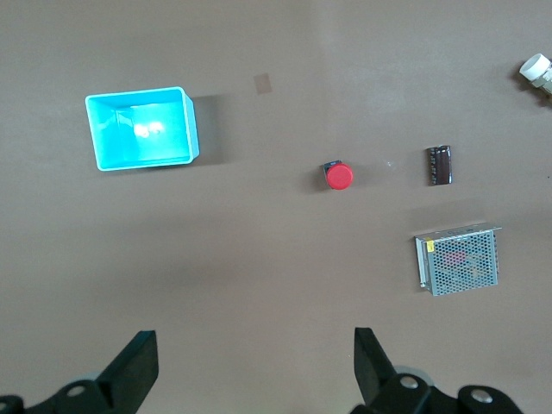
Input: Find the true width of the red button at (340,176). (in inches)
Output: 1.5 inches
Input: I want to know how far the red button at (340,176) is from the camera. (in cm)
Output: 48.5 centimetres
